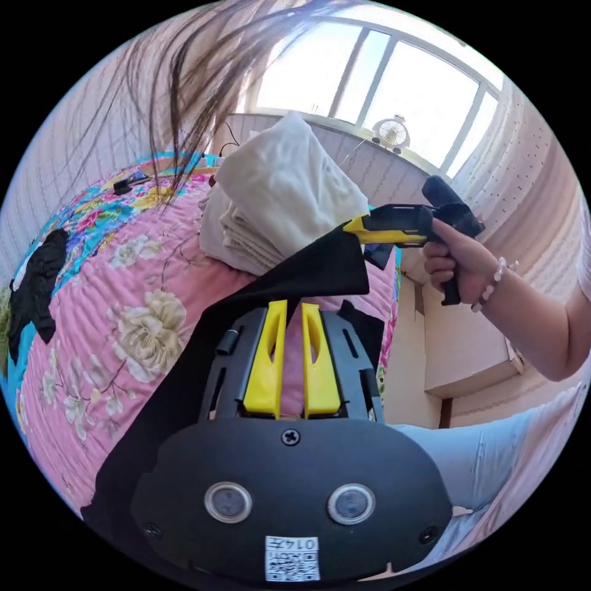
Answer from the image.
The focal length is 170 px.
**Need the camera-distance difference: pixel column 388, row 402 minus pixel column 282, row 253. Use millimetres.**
Depth difference is 580 mm.

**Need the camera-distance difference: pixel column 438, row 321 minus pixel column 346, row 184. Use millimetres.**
Depth difference is 817 mm.

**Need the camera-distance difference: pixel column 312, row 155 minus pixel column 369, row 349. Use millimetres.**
Depth difference is -76 mm.

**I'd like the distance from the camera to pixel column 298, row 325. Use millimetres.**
The camera is 332 mm from pixel column 298, row 325.

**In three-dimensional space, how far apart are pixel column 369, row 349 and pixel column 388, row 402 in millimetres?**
Best guess: 841 mm.

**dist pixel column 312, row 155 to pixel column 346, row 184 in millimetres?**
Around 114 mm, point to point.

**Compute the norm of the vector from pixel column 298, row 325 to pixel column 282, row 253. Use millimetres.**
The distance is about 139 mm.

